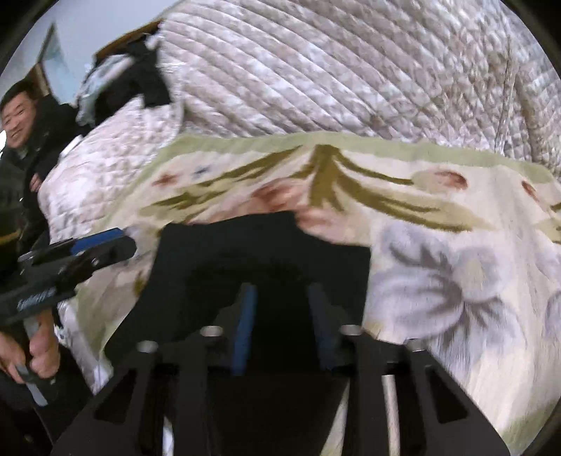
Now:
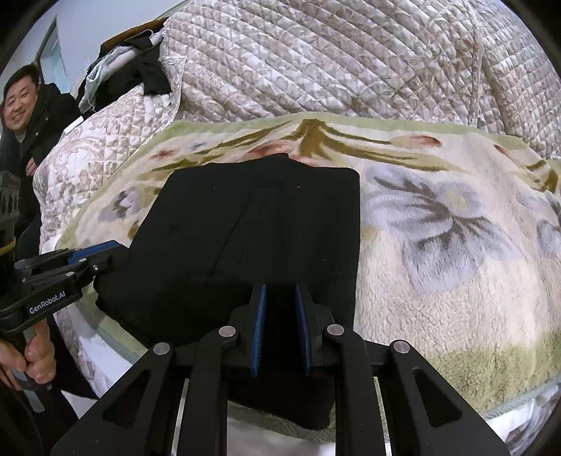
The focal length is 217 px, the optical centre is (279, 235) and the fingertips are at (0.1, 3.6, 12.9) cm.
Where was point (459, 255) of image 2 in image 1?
[456, 356]
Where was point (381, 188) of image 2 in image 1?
[395, 265]
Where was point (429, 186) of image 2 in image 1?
[447, 257]
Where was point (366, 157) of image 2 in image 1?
[384, 209]
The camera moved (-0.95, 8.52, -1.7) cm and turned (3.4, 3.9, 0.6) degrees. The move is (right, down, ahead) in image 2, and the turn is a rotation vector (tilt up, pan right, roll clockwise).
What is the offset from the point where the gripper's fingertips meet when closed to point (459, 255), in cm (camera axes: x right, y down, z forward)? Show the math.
Same point in image 1: (456, 356)
Lens distortion: too large to triangulate
Depth by eye: about 12.8 cm
Right of the camera: about 14.4 cm
Down from the camera: about 1.6 cm
Offset = (right, down, depth) - fingertips = (14.4, 1.6, 12.8) - (0.1, 3.6, 12.9) = (14.3, -2.0, -0.1) cm
If I closed now, would that point be between the fingertips? no
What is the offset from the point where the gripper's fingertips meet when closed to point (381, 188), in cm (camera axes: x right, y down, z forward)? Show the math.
Same point in image 1: (395, 265)
Lens distortion: too large to triangulate
Depth by eye: about 20.1 cm
Right of the camera: about 10.5 cm
Down from the camera: about -4.9 cm
Offset = (right, down, depth) - fingertips = (10.5, -4.9, 20.1) - (0.1, 3.6, 12.9) = (10.4, -8.5, 7.2) cm
If I closed now, would that point be between the fingertips? no
